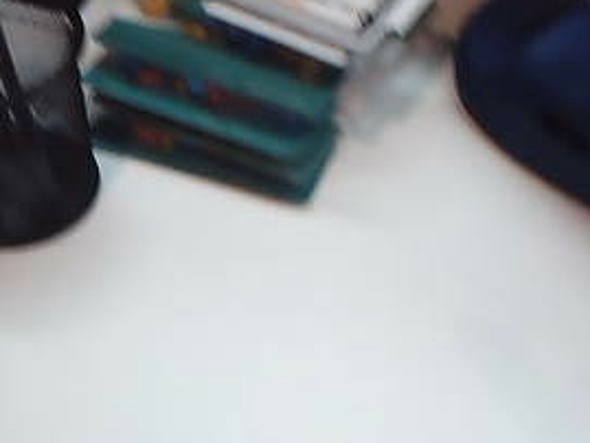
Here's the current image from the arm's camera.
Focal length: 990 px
[request] At what distance from the camera does the spot at (163, 281) appear? Measure in cm.
[reply] 47.6 cm.
[request] Give me the depth of the spot at (97, 240). Measure in cm.
[reply] 49.2 cm.
[request] How far is the spot at (433, 31) located from the spot at (156, 393)? Measure in cm.
[reply] 29.1 cm.
[request] Find the distance between the spot at (433, 31) and the camera. Measure in cm.
[reply] 60.5 cm.
[request] Work out how far the spot at (479, 387) is from the camera's viewpoint. Measure in cm.
[reply] 44.5 cm.
[request] I'd like the distance from the camera to the spot at (27, 200). Measure in cm.
[reply] 47.3 cm.
[request] Looking at this photo, what's the depth of the spot at (156, 393)? Measure in cm.
[reply] 43.6 cm.
